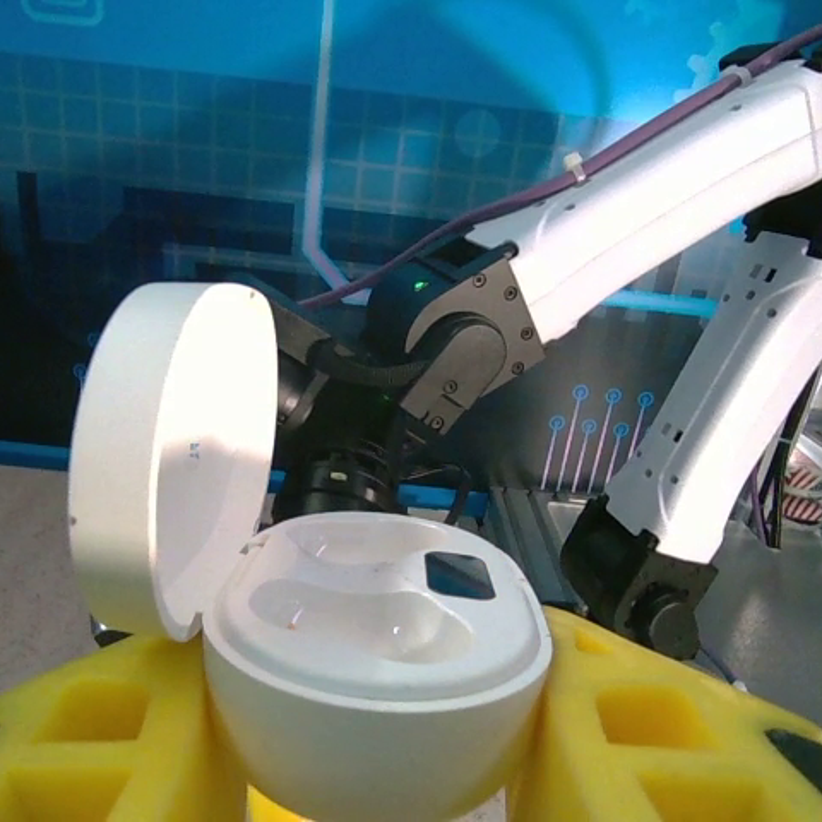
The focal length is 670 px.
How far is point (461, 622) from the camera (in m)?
0.071
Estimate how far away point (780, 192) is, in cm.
32.6
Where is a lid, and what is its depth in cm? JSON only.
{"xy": [132, 540], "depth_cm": 6.0}
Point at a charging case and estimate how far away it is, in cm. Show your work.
Position in the image: (379, 646)
Opposite edges: (90, 363), (495, 792)
Apparent size = √((495 − 90)² + (792 − 363)²) = 590 px
Actual size ≈ 6.0 cm
Distance = focal length × actual size / apparent size = 670 × 6.0 / 590 = 6.8 cm
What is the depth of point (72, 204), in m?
0.676
